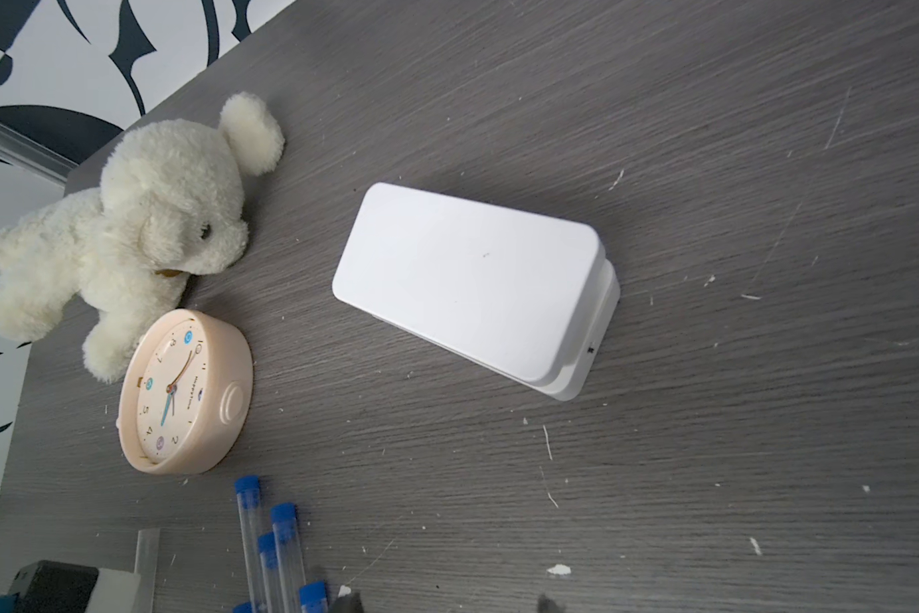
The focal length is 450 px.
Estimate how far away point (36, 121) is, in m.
0.65
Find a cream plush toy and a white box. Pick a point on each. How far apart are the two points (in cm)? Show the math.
Cream plush toy: at (115, 246), depth ≈ 31.3 cm
White box: at (496, 281), depth ≈ 20.0 cm
Difference in the image plane ≈ 26.1 cm
Depth difference = 31.3 - 20.0 = 11.3 cm
Total distance = √(difference in the image plane² + depth difference²) = √(26.1² + 11.3²) = 28.4 cm
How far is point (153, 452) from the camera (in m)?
0.35
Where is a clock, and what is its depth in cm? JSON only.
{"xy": [186, 386], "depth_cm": 34.8}
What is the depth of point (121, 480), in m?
0.42
